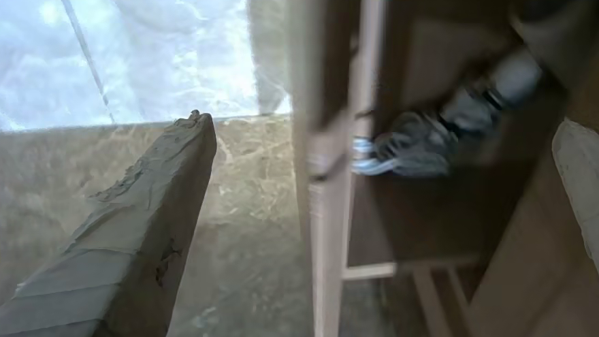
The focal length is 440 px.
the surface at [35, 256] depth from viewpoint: 25.6 inches
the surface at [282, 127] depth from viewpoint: 30.1 inches
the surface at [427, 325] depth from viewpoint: 21.1 inches
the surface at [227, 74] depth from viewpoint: 27.3 inches
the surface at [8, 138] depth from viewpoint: 32.0 inches
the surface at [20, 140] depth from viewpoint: 31.8 inches
